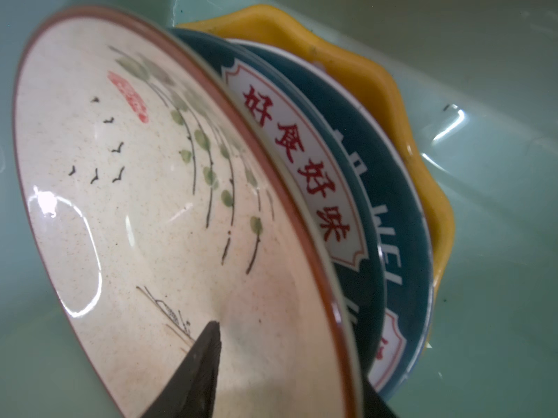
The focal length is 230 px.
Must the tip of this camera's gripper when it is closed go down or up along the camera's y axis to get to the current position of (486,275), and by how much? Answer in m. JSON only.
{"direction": "up", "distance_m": 0.020}

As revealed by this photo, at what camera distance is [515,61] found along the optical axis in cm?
8.4

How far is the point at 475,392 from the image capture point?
0.399ft

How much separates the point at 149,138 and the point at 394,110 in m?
0.090

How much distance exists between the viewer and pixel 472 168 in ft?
0.319

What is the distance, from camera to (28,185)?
0.376 feet

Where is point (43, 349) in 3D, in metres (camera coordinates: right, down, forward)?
(-0.141, 0.078, 0.136)

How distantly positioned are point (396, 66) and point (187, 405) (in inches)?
5.30

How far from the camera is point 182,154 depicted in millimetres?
85

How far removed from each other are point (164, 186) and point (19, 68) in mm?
73

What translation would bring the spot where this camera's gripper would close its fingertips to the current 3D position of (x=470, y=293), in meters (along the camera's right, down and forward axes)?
(0.091, -0.011, 0.014)

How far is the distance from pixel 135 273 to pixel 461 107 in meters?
0.175

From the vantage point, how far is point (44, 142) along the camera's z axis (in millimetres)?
104

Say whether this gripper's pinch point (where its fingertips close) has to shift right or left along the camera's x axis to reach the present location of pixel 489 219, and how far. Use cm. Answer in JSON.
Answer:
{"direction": "right", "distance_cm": 9.1}

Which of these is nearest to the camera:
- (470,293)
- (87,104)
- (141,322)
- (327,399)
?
(327,399)

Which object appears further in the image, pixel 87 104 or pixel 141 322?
pixel 141 322

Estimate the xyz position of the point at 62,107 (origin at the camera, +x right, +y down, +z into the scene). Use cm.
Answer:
(-9.1, -4.0, 9.2)

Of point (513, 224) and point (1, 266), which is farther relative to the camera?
point (1, 266)

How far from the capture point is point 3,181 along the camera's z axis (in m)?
0.110

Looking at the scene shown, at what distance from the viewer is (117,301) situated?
138mm

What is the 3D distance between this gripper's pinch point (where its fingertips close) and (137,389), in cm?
9.8

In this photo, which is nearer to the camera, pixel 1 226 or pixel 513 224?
pixel 513 224

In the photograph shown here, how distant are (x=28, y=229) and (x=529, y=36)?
0.800 feet

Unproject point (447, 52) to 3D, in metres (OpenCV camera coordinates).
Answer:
(0.063, -0.056, 0.090)

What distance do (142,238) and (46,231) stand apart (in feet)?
0.173

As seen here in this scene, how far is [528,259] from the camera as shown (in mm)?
98

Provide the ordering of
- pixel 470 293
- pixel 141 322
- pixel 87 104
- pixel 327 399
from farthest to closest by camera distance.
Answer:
1. pixel 141 322
2. pixel 470 293
3. pixel 87 104
4. pixel 327 399
